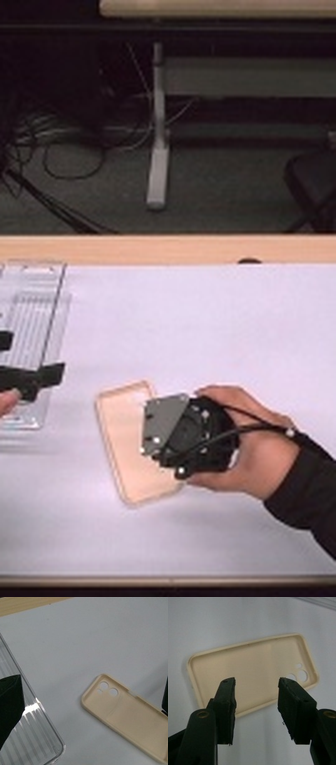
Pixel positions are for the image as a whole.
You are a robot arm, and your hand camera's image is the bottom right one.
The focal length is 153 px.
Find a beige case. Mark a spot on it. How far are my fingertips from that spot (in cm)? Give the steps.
Where the fingertips would meet: pixel (256, 689), depth ≈ 11.2 cm
Beige case: pixel (253, 663), depth ≈ 19.7 cm
Forward = object depth - fingertip depth = 19.7 - 11.2 = 8.5 cm
Right of the fingertips ≈ 0.4 cm
Down from the fingertips ≈ -2.9 cm
Distance = √(forward² + right² + down²) = √(8.5² + 0.4² + (-2.9)²) = 9.0 cm
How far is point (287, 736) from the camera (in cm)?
19.4
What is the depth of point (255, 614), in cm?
21.2
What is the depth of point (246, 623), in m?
0.205
